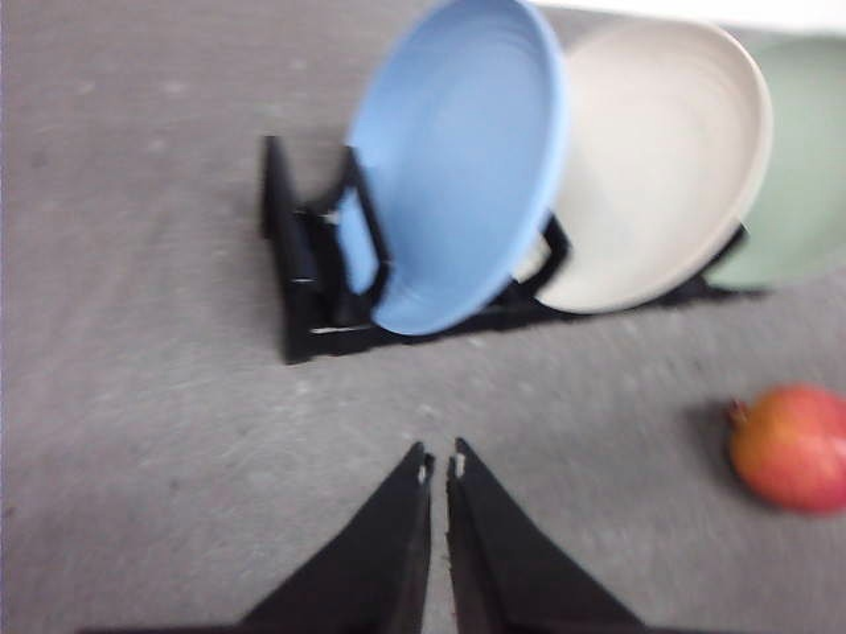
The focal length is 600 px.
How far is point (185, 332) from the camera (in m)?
0.371
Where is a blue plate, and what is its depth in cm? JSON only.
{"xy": [463, 159], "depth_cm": 36.9}
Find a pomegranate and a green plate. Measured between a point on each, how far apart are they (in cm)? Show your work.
Pomegranate: pixel (792, 448), depth ≈ 35.7 cm
Green plate: pixel (807, 173), depth ≈ 46.3 cm
Difference in the image plane ≈ 20.2 cm
Depth difference = 46.3 - 35.7 = 10.6 cm
Total distance = √(difference in the image plane² + depth difference²) = √(20.2² + 10.6²) = 22.8 cm
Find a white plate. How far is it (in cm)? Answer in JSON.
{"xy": [661, 159], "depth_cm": 40.4}
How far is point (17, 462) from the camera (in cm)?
30.4
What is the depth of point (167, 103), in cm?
49.2
